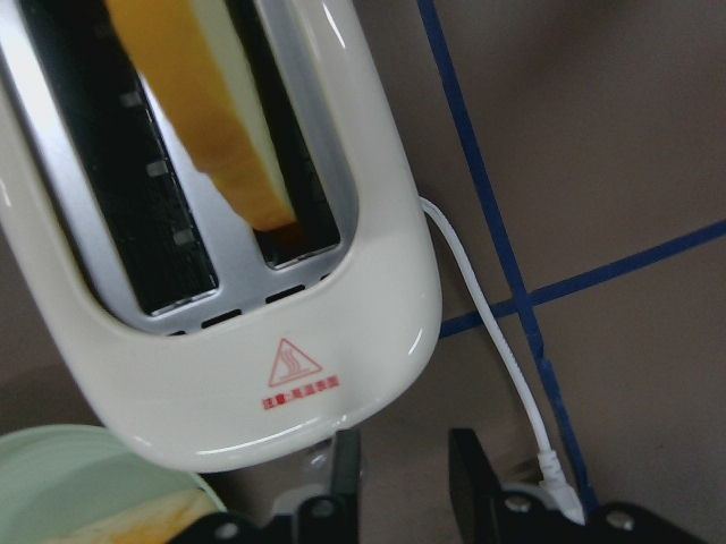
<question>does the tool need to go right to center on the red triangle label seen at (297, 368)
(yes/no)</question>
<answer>no</answer>
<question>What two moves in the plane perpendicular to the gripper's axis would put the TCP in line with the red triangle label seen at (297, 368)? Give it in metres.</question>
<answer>left 0.037 m, up 0.021 m</answer>
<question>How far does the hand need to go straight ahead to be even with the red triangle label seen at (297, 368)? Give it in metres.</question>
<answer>0.033 m</answer>
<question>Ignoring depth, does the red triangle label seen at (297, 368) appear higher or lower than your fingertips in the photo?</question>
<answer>higher</answer>
